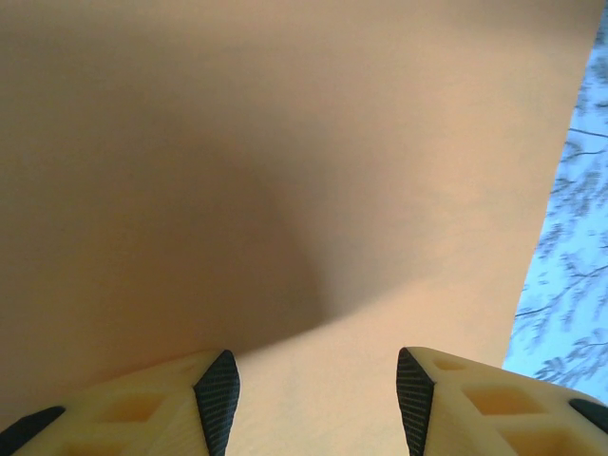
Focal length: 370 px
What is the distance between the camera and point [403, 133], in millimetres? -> 102
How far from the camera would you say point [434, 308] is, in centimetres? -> 12.7
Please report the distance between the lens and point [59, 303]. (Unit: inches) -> 2.8
